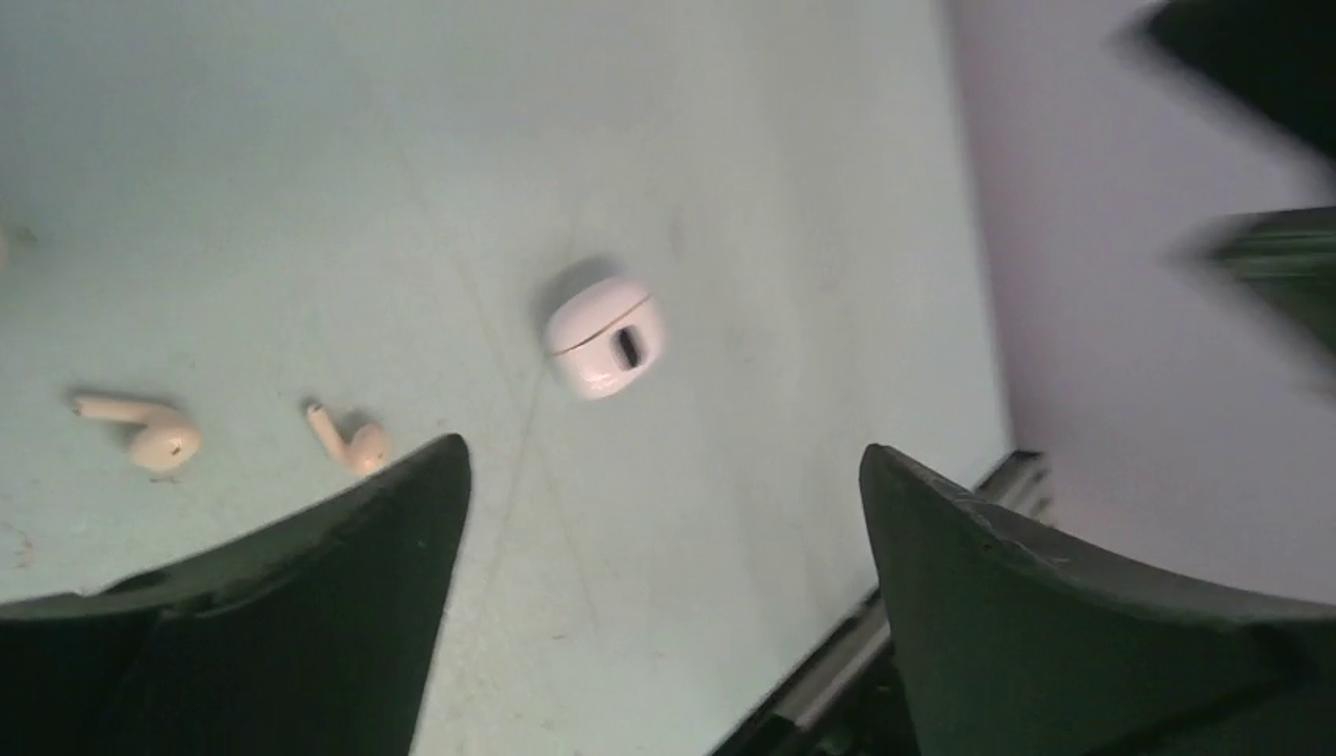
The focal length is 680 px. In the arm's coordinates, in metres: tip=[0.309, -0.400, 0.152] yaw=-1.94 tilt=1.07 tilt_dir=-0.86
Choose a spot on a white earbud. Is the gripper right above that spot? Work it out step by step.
White earbud: pixel (164, 444)
Going straight down, the gripper lands at: (419, 428)
Gap right in the image ~ -0.079 m
Gap up in the image ~ -0.001 m
Image right, in the arm's axes = (cos(yaw), sin(yaw)) = (cos(-1.94), sin(-1.94)) = (-0.361, -0.933)
Image up, in the arm's axes = (-sin(yaw), cos(yaw)) = (0.933, -0.361)
Move = gap right * image right + gap up * image up = -0.079 * (-0.361, -0.933) + (-0.001) * (0.933, -0.361) = (0.028, 0.074) m
New position = tip + move = (0.309, -0.400) + (0.028, 0.074) = (0.337, -0.326) m
Length of the move = sqrt(0.028**2 + 0.074**2) = 0.079 m
Lined up (within 0.02 m)? 0.079 >= 0.02, so no
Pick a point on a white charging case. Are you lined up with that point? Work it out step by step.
White charging case: pixel (605, 329)
Going straight down, the gripper lands at: (419, 428)
Gap right in the image ~ 0.070 m
Gap up in the image ~ 0.039 m
Image right, in the arm's axes = (cos(yaw), sin(yaw)) = (cos(-1.94), sin(-1.94)) = (-0.361, -0.933)
Image up, in the arm's axes = (-sin(yaw), cos(yaw)) = (0.933, -0.361)
Move = gap right * image right + gap up * image up = 0.070 * (-0.361, -0.933) + 0.039 * (0.933, -0.361) = (0.011, -0.079) m
New position = tip + move = (0.309, -0.400) + (0.011, -0.079) = (0.320, -0.479) m
Length of the move = sqrt(0.011**2 + (-0.079)**2) = 0.080 m
Lined up (within 0.02 m)? 0.080 >= 0.02, so no
